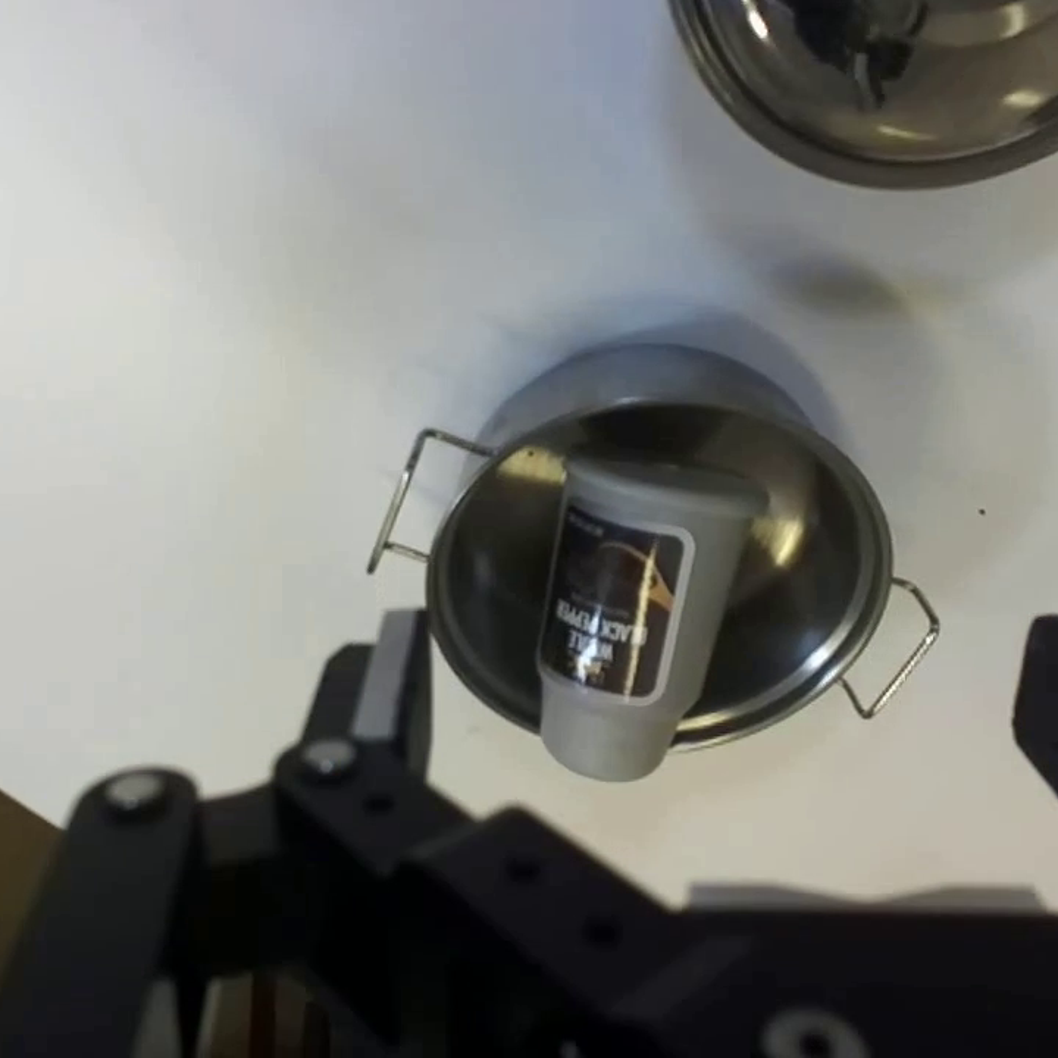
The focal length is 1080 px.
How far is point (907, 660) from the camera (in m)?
0.295
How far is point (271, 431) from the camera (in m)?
0.252
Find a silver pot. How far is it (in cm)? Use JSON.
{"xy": [664, 401], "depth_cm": 21.3}
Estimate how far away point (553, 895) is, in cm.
8.9
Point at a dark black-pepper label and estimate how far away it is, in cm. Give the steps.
Pixel: (617, 560)
Edges: (596, 688), (627, 525)
Size in pixels = √((627 − 596)² + (688 − 525)²) = 166 px
Actual size ≈ 3.7 cm
Depth = focal length × actual size / size in pixels = 1080 × 3.7 / 166 = 24.1 cm
